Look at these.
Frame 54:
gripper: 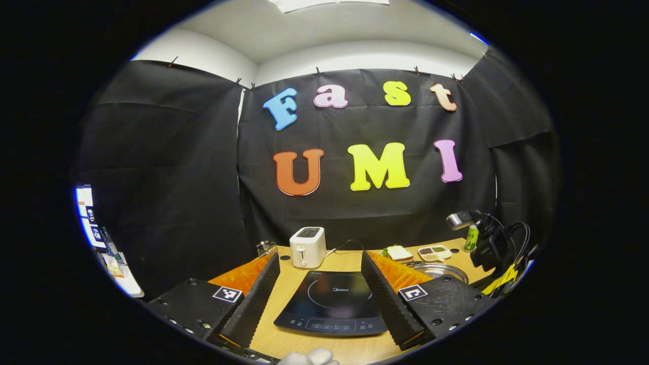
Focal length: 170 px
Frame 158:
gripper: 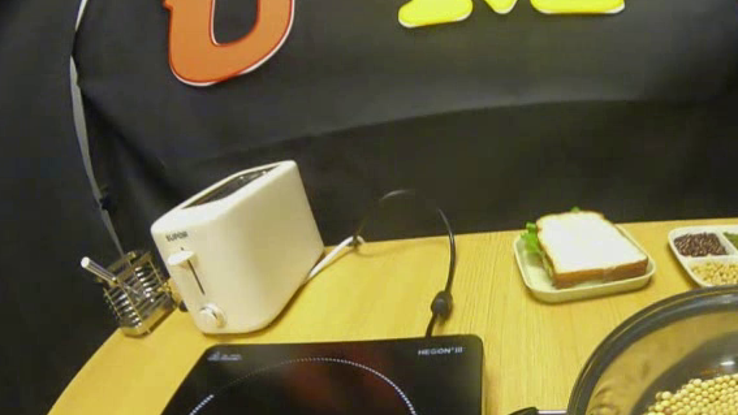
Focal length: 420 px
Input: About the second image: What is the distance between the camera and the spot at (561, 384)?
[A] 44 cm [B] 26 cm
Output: B
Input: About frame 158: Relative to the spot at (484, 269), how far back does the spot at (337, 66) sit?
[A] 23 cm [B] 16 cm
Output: B
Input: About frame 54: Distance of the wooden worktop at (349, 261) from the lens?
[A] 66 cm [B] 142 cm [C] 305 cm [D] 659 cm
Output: A
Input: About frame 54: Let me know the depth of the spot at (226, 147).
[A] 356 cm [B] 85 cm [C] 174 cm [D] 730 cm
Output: B
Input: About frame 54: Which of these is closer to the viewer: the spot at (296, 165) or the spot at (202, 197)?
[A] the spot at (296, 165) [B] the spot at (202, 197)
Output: B
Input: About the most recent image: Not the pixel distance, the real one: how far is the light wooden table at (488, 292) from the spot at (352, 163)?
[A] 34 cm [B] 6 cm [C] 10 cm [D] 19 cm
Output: A
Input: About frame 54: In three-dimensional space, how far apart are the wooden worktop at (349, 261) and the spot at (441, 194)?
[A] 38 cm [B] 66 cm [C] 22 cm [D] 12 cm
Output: B
